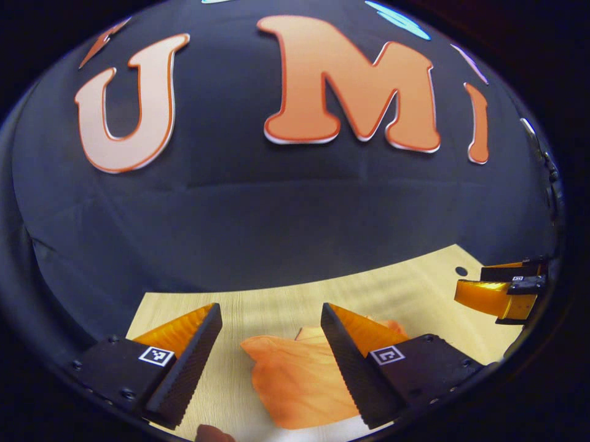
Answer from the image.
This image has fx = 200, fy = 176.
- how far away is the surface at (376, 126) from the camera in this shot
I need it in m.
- Roughly 0.281 m.
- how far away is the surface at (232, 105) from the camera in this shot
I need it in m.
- Roughly 0.226 m.
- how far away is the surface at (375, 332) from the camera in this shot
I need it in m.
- Roughly 0.094 m.
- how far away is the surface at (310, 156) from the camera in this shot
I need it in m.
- Roughly 0.303 m.
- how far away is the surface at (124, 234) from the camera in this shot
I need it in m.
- Roughly 0.290 m.
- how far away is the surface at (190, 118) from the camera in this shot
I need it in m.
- Roughly 0.221 m.
